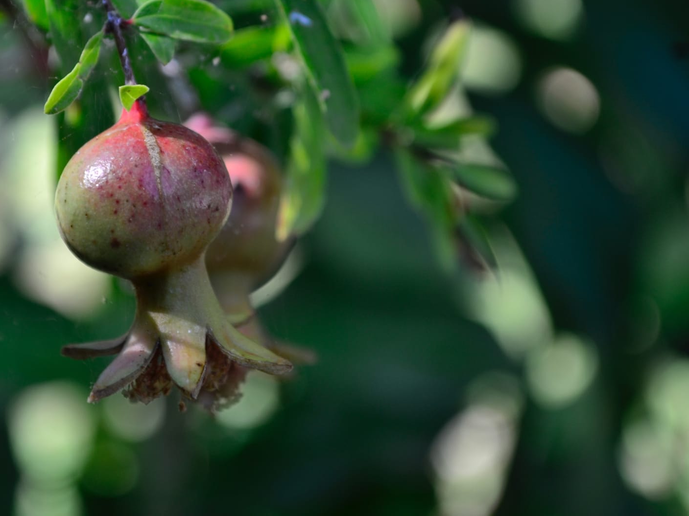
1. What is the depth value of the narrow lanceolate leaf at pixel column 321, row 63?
13 in
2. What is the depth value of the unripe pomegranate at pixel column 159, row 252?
11 in
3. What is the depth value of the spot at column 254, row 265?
14 in
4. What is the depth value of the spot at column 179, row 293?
12 in
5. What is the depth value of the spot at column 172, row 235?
11 in
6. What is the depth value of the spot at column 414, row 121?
17 in
